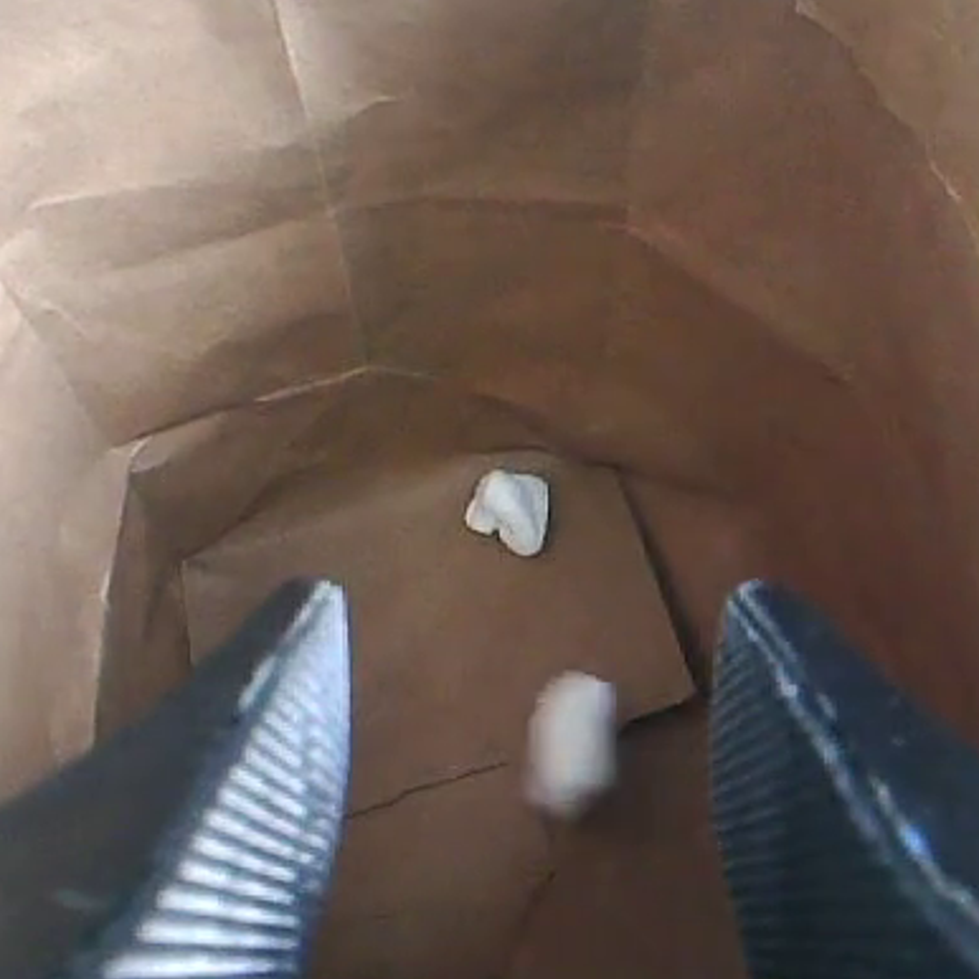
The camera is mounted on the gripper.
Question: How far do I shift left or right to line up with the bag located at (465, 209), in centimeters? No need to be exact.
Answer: From here, 1 centimeter to the left.

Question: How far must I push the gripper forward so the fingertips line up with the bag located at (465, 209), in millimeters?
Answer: The bag located at (465, 209) is 181 millimeters ahead.

